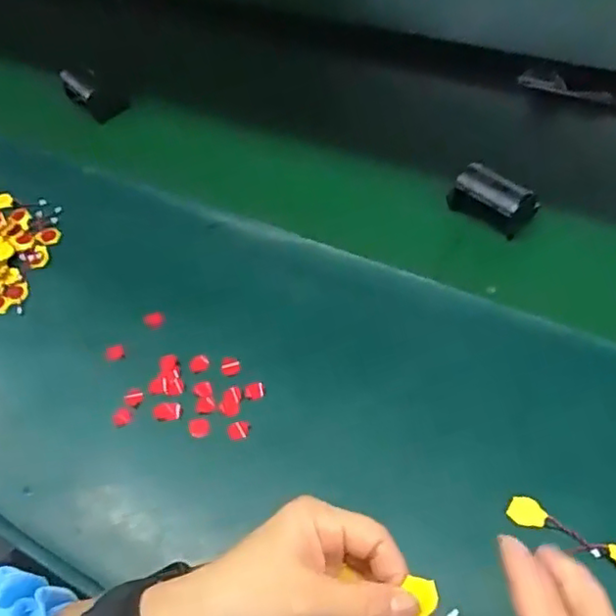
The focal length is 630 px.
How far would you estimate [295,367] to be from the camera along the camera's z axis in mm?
506

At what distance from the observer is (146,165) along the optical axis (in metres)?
0.780

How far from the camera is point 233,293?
1.847 feet

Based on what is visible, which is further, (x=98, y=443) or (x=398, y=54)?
(x=398, y=54)

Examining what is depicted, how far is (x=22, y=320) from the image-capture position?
59.4 centimetres

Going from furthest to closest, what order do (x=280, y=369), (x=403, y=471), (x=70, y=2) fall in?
(x=70, y=2) → (x=280, y=369) → (x=403, y=471)

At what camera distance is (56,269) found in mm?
629

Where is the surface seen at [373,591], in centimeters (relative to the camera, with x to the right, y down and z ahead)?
(3.3, 14.3, 29.7)

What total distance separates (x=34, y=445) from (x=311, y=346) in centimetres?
24.3

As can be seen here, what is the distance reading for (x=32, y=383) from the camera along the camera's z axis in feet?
1.773

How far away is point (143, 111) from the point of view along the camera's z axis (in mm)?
783

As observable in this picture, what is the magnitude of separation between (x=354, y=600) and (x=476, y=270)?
0.426m

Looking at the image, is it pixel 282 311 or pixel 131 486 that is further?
pixel 282 311

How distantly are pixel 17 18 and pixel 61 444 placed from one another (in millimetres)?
1003

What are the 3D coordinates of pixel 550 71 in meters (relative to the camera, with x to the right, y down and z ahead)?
(0.250, -0.237, 0.722)

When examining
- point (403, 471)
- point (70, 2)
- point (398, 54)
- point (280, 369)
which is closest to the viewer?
point (403, 471)

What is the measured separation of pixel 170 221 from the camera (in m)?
0.617

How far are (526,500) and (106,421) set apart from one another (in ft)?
1.082

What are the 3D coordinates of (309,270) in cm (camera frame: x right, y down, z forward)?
(0.0, -2.8, 55.4)

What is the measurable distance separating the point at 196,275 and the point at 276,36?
1.689ft

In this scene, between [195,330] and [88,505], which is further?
[195,330]

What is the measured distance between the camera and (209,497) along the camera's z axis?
471mm

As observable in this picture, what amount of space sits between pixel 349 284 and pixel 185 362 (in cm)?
15.3
